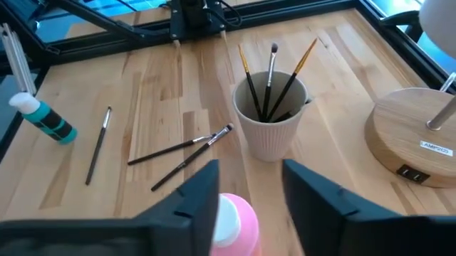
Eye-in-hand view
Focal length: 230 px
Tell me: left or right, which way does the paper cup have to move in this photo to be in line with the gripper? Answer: Left.
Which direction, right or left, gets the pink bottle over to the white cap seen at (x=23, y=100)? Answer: Left.
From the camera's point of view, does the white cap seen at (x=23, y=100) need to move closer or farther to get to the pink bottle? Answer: Closer.
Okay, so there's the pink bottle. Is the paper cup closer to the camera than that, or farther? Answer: Farther.
